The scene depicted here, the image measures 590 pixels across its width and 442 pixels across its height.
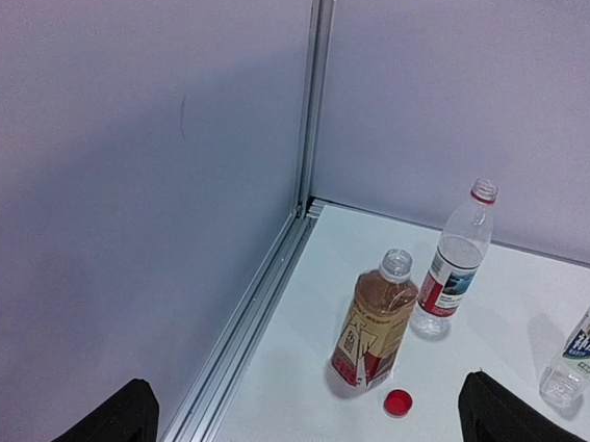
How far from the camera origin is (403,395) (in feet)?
1.297

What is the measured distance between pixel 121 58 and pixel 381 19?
517mm

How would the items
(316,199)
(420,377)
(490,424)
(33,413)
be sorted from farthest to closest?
(316,199)
(420,377)
(33,413)
(490,424)

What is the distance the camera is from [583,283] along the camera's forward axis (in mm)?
585

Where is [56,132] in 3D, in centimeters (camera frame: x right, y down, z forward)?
(-14.0, -5.1, 18.1)

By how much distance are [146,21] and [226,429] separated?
15.49 inches

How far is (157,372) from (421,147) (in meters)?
0.585

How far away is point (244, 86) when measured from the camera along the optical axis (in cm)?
41.0

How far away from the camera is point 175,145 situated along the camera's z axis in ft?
1.013

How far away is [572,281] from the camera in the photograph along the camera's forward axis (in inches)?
23.27

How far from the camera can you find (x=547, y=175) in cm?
60.5

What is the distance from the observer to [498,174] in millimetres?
641

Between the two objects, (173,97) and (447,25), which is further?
(447,25)

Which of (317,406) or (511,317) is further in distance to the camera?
(511,317)

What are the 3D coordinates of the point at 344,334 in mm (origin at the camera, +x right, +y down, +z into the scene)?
(55, 126, 396)

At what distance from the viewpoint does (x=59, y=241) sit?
202 mm

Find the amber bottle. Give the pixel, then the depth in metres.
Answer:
[375, 327], 0.353 metres

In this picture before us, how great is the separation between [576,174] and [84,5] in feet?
2.628
